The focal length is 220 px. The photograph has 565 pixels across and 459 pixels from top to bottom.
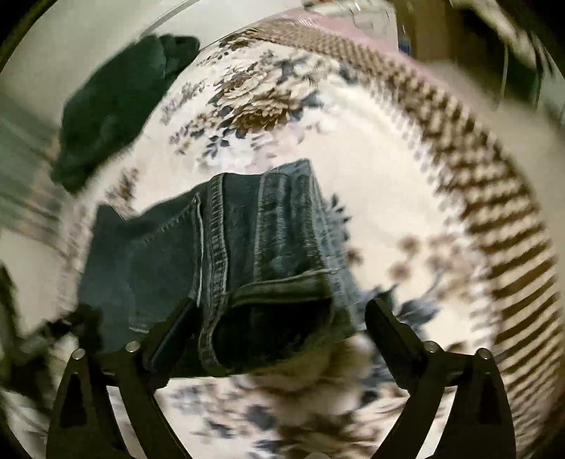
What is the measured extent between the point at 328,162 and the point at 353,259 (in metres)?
0.16

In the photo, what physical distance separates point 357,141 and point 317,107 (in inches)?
4.77

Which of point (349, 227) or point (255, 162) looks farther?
point (255, 162)

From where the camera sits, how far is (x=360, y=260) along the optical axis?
263 mm

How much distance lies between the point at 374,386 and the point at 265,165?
38.8cm

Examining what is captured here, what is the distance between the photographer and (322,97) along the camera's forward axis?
1.258 feet

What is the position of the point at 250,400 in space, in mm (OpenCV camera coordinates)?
(-47, 253, 247)

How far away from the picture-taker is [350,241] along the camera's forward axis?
0.28 metres

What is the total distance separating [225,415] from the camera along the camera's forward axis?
247 millimetres

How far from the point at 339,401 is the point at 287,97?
0.56 m

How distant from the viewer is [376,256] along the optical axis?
25.8cm

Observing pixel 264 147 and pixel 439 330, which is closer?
pixel 439 330

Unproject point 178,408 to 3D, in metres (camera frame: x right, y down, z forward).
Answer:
(-0.200, 0.338, 0.272)

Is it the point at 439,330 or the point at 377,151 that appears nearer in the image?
the point at 439,330

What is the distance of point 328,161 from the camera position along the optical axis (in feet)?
1.09

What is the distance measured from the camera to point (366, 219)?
0.28 metres

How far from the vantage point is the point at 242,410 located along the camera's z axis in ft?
0.80

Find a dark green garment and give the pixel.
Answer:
(116,105)
